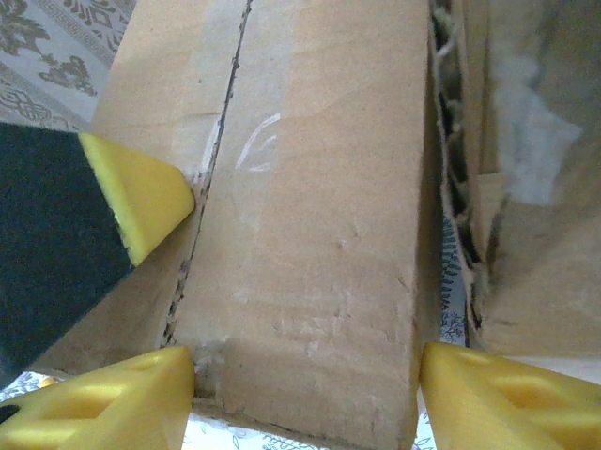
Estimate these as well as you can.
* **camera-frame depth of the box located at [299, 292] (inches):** 3.7
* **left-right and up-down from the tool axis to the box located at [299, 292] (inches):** left: 0.1, up: 0.6
